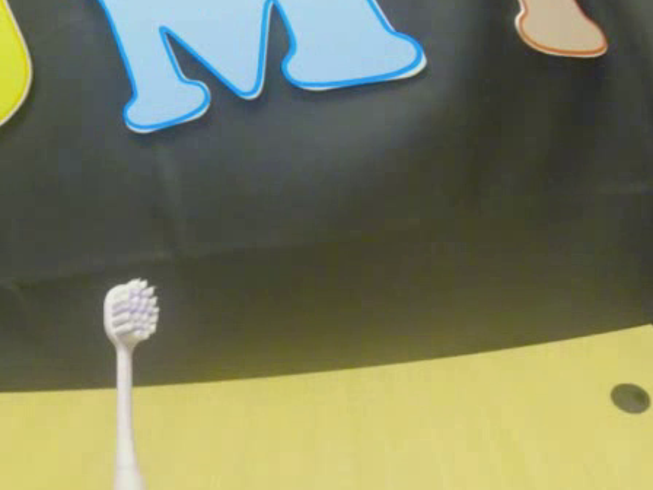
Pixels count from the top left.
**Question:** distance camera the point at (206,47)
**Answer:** about 0.492 m

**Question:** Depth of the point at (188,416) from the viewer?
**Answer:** about 0.519 m

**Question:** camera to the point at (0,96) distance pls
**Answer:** about 0.521 m

